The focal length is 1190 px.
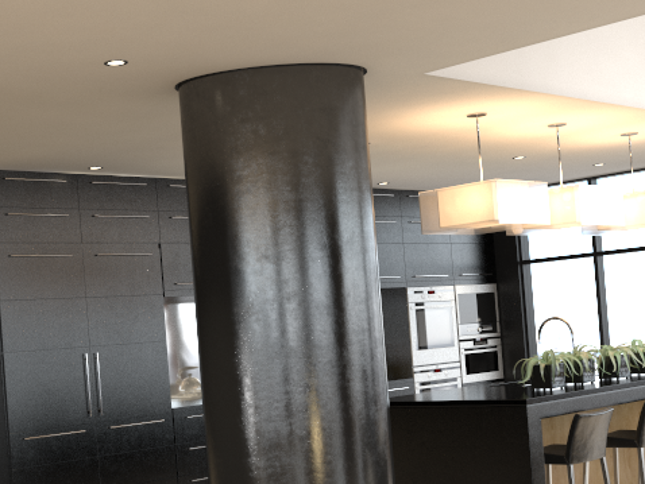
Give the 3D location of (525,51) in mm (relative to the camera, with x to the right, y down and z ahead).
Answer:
(1099, -1031, 6740)

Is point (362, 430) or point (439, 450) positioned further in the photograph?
point (439, 450)

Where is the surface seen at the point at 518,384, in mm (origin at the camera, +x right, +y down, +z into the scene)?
(1329, 978, 8219)

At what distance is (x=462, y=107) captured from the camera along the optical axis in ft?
23.1

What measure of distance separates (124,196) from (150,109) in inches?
90.8

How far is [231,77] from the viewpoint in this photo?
5.53 m

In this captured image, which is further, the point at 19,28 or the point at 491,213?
the point at 491,213

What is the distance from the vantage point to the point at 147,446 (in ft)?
27.5

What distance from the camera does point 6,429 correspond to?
7530mm

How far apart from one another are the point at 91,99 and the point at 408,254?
213 inches

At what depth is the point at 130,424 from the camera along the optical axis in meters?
8.28

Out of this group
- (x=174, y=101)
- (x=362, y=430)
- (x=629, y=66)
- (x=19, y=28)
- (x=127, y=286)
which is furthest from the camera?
(x=127, y=286)

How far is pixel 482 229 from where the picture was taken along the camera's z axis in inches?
300

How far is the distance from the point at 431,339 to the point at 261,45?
6239mm

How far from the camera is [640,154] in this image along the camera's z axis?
9.94 metres

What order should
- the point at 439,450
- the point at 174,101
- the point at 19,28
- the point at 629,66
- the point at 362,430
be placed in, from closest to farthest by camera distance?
1. the point at 19,28
2. the point at 362,430
3. the point at 174,101
4. the point at 439,450
5. the point at 629,66

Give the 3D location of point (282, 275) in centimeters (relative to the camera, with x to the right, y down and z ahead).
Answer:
(-18, 15, 544)

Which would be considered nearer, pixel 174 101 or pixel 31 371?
pixel 174 101

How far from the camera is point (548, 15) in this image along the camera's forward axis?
5105 mm

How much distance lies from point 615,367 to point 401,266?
11.4ft

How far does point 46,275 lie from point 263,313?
2924 mm

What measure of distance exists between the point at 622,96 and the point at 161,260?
132 inches

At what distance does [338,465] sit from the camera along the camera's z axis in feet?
17.7
